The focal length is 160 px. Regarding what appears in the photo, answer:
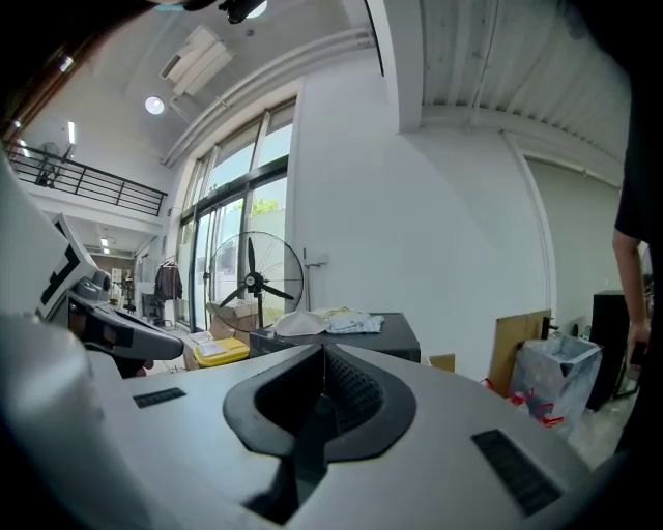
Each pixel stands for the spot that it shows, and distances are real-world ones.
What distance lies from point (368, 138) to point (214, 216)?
2.521 metres

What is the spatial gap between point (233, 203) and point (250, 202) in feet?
1.403

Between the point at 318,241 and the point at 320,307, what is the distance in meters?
0.536

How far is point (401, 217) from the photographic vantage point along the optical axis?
3.507 feet

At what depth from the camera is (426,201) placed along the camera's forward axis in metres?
1.014

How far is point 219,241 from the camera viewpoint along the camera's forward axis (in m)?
2.150

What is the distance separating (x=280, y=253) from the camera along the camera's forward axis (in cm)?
132.6

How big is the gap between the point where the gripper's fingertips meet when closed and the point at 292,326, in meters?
0.465

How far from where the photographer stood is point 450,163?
955mm

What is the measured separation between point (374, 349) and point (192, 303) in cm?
323.7

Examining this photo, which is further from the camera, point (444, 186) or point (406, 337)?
point (444, 186)

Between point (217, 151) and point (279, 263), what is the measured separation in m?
3.551

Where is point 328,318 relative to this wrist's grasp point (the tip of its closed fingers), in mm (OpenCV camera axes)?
(2, 181, 570)

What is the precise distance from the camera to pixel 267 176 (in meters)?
1.867

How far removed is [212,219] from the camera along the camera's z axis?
222.8cm

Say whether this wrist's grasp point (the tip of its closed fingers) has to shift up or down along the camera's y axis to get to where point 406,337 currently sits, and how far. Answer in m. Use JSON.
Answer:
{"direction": "down", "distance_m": 0.173}

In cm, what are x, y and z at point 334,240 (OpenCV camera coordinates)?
(3.2, -19.8, 122.4)

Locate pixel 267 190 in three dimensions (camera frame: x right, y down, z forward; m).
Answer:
(-0.821, -0.989, 1.877)

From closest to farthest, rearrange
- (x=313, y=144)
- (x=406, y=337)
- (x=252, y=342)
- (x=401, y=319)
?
(x=406, y=337)
(x=252, y=342)
(x=401, y=319)
(x=313, y=144)

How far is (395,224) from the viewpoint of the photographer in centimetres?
108.2

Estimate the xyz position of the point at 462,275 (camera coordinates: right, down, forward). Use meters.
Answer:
(0.925, 0.071, 0.903)

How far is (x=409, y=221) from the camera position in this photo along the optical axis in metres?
1.048

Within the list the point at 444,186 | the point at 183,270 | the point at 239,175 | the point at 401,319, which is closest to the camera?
the point at 401,319

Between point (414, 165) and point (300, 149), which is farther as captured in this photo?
point (300, 149)

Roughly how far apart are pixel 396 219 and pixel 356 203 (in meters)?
0.333

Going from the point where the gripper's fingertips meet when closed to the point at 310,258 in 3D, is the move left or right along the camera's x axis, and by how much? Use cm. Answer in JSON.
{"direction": "left", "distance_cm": 15.6}

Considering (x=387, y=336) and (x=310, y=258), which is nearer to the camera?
(x=387, y=336)
